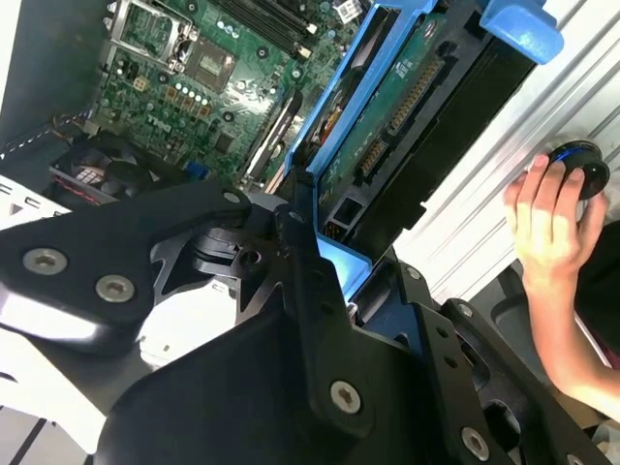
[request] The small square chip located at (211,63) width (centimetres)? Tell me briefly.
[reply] roughly 4.1cm
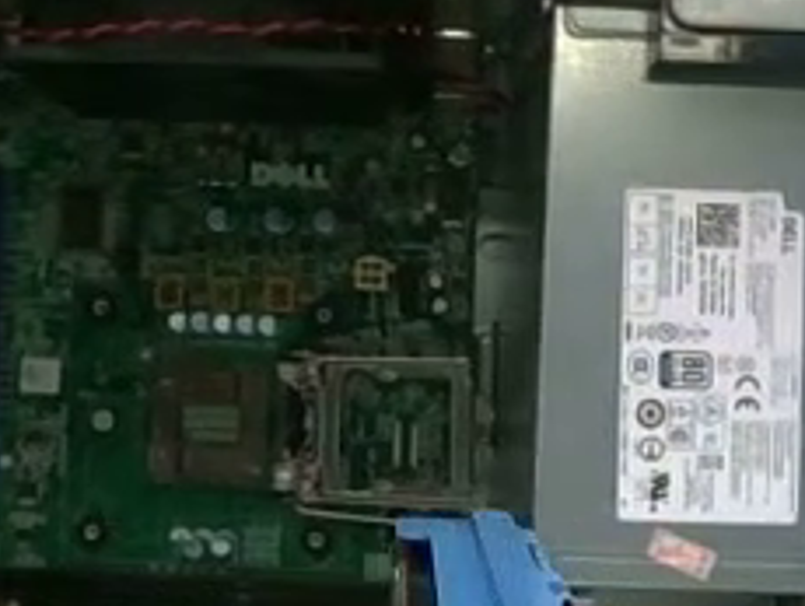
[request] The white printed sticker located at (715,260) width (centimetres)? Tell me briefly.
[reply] roughly 4.2cm
